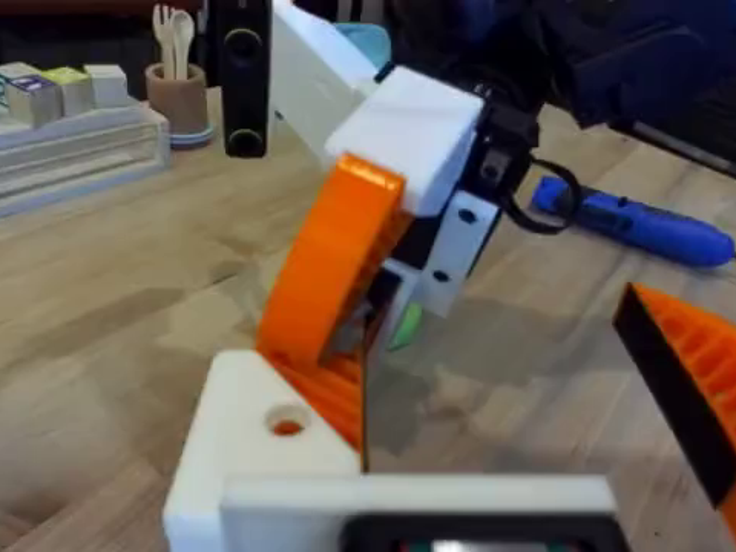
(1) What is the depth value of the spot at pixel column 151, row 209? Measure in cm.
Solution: about 48.6 centimetres
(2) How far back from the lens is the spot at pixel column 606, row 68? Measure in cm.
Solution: about 25.9 centimetres
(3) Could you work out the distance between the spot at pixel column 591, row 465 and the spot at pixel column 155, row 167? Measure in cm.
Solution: about 44.7 centimetres
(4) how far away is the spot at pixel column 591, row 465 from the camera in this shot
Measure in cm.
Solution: about 35.6 centimetres
